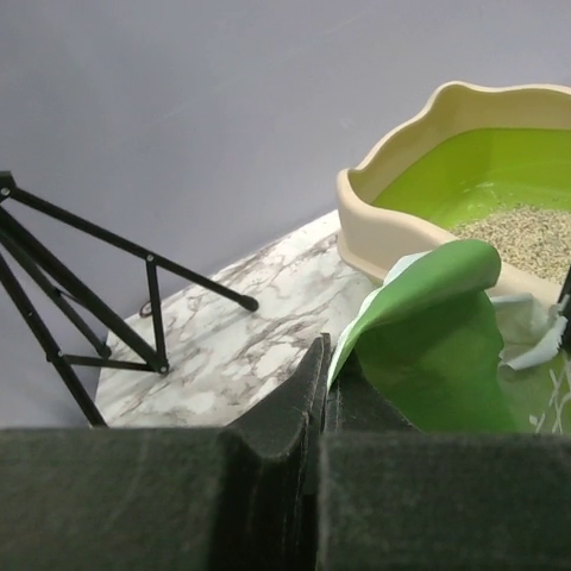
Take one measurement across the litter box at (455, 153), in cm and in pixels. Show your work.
Physical size ≈ 16.5 cm
Edge pixels: (434, 94), (478, 219)
Size in the image = √((478 − 434)² + (219 − 94)²) = 133 px
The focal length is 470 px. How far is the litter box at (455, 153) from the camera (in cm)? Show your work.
Distance = focal length × physical size ÷ size in the image = 470 × 16.5 ÷ 133 = 58.3 cm
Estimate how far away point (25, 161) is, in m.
0.60
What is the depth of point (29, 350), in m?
0.61
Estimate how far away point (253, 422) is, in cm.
8.2
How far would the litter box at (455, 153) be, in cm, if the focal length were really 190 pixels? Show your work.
Distance = focal length × physical size ÷ size in the image = 190 × 16.5 ÷ 133 = 23.6 cm
